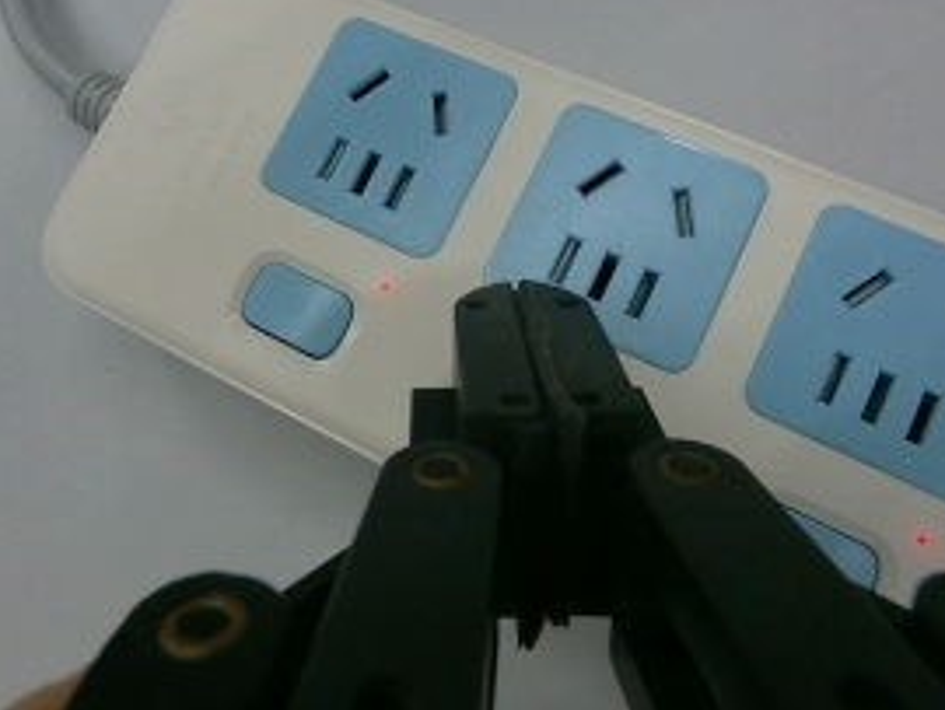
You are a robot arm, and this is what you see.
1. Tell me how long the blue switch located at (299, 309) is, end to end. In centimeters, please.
The length of the blue switch located at (299, 309) is about 1.8 centimeters.
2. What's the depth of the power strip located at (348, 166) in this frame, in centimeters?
From the viewpoint of this photo, the power strip located at (348, 166) is 12.5 centimeters away.
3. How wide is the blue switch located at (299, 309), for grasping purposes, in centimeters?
Width-wise, the blue switch located at (299, 309) comes in at 1.1 centimeters.
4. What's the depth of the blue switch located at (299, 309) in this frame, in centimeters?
In this image, the depth of the blue switch located at (299, 309) is roughly 12.1 centimeters.
